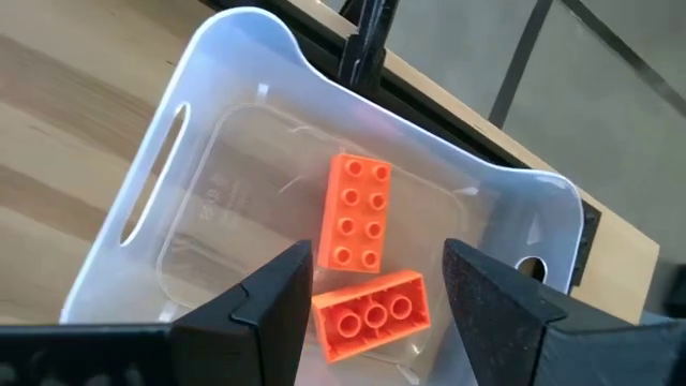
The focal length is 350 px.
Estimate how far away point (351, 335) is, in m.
0.191
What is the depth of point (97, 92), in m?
0.178
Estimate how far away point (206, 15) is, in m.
0.198
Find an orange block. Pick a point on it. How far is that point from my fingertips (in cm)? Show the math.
Where the fingertips would meet: at (384, 253), depth ~ 10.9 cm
Orange block: at (370, 312), depth ~ 20.4 cm
Forward = object depth - fingertip depth = 20.4 - 10.9 = 9.5 cm
Right of the fingertips ~ 0.1 cm
Down from the fingertips ~ 5.1 cm
Straight-line distance = sqrt(forward**2 + right**2 + down**2) = sqrt(9.5**2 + 0.1**2 + 5.1**2) = 10.8 cm
